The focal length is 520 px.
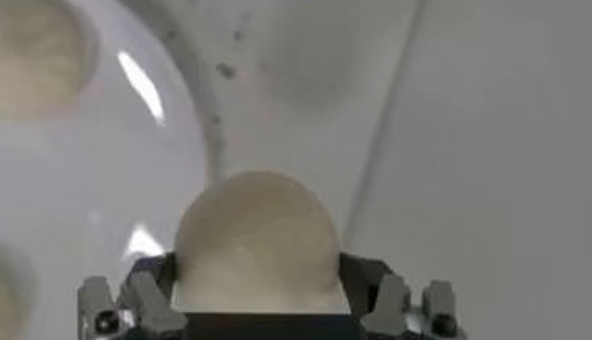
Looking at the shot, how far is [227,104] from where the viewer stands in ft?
1.31

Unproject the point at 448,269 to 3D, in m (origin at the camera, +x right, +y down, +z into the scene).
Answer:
(0.105, 0.069, 0.379)

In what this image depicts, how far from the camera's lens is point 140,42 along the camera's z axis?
34.0 cm

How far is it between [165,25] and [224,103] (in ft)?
0.24

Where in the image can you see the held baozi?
[255, 242]

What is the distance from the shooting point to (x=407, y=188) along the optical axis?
0.43 m

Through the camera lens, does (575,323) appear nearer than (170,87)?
Yes

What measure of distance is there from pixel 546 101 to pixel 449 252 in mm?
119

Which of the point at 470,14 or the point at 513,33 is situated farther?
the point at 470,14

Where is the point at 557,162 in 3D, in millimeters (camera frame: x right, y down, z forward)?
(157, -5, 334)

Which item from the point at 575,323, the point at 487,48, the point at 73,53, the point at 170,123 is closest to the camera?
the point at 575,323

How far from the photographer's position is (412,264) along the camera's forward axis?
406 millimetres

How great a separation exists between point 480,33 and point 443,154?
0.10 meters

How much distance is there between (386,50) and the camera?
457mm

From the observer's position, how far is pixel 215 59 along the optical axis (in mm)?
390

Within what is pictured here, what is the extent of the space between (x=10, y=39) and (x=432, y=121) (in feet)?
1.05

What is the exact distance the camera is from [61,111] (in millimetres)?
335

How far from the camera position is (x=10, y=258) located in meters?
0.33
